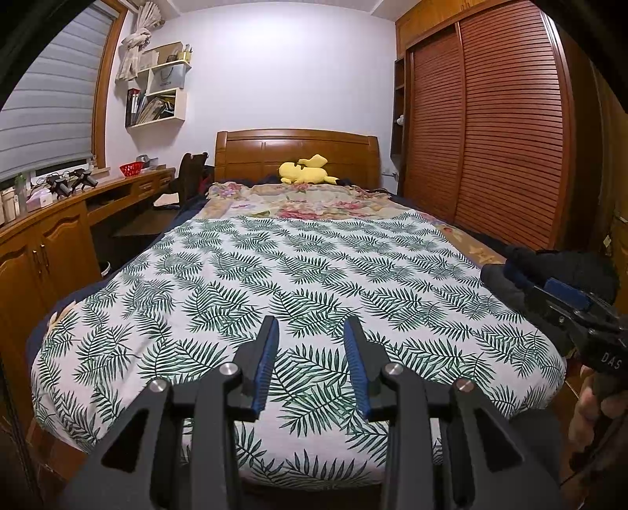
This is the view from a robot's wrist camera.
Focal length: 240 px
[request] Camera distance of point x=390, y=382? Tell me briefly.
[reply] Depth: 75 mm.
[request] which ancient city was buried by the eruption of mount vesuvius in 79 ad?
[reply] pompeii was buried by the eruption, along with nearby herculaneum.
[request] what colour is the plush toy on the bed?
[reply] yellow
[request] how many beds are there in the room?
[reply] just one
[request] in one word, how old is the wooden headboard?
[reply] unknown
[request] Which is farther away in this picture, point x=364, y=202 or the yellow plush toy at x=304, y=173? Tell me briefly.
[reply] The farther one is the yellow plush toy at x=304, y=173.
